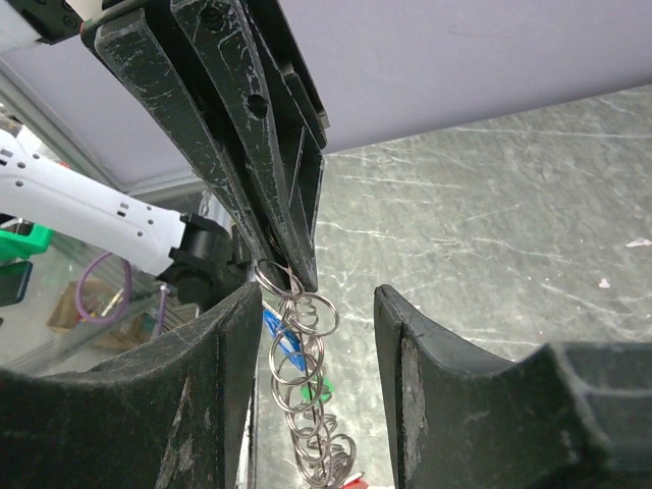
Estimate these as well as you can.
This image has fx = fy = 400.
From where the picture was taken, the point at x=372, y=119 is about 68.3 centimetres away.
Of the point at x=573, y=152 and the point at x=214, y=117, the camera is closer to the point at x=214, y=117.
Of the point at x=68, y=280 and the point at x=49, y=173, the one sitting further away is the point at x=68, y=280.
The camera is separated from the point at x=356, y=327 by 51.1 centimetres.
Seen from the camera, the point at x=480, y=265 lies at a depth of 52.2 centimetres.
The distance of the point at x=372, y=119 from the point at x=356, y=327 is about 36.3 centimetres.
